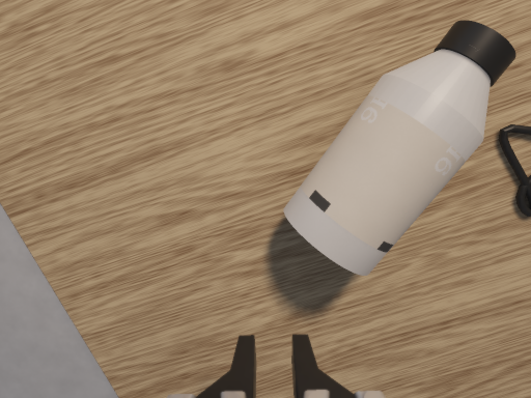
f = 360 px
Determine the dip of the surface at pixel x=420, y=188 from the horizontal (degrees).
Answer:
19
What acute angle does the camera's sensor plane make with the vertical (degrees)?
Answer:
73
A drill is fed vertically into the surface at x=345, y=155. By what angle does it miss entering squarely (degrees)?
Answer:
58
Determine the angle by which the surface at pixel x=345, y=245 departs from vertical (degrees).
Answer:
86
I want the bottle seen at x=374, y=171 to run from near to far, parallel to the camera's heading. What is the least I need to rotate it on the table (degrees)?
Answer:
35
